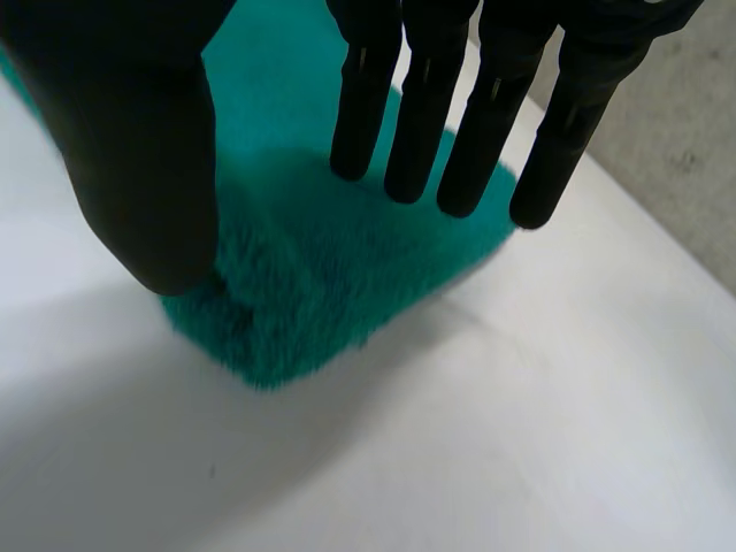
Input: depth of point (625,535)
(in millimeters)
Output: 183 millimeters
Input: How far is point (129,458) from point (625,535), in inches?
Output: 7.5 inches
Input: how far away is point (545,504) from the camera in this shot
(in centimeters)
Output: 17.2 centimeters
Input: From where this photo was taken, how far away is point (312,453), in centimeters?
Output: 13.9 centimeters
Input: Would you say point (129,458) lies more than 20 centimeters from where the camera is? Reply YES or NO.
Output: NO
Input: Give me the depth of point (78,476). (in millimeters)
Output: 113 millimeters
